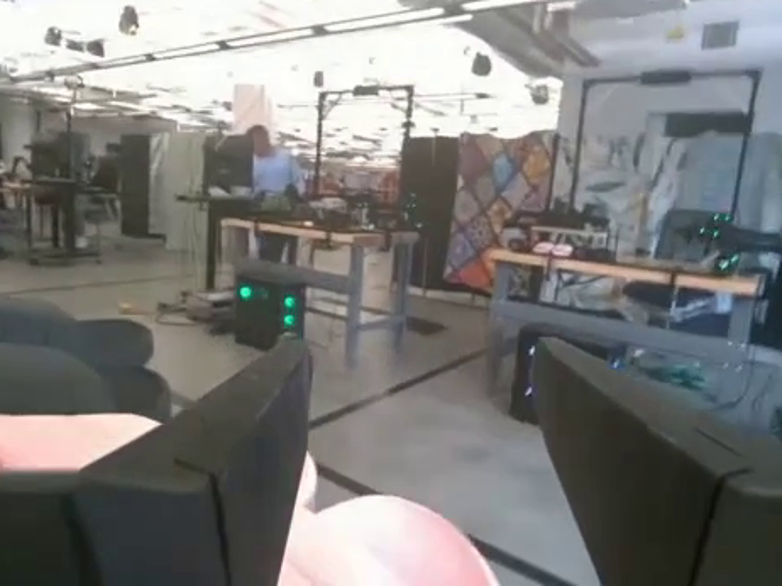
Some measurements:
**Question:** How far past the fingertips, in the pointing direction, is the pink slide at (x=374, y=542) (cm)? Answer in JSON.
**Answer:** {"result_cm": 4.6}

